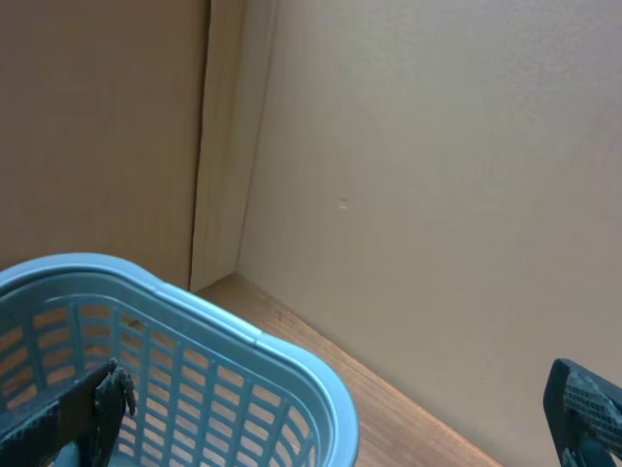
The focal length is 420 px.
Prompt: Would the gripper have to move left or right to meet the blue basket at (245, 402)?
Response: Going by the photo, left.

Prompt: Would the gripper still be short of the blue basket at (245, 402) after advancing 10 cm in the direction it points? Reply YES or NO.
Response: YES

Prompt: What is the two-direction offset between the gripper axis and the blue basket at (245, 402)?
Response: Shift 7.7 cm to the left and 21.3 cm down.

